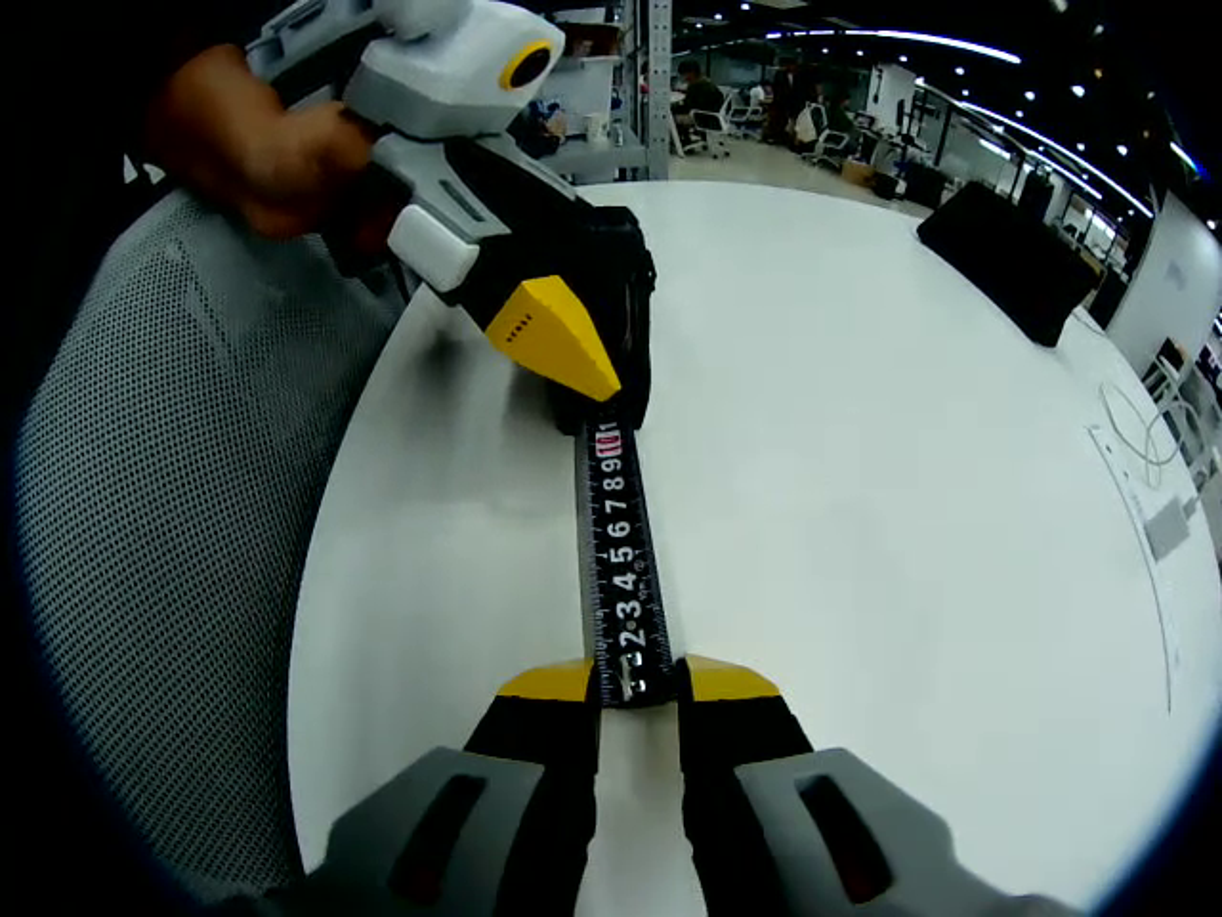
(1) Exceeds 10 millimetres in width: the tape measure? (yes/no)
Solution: Yes.
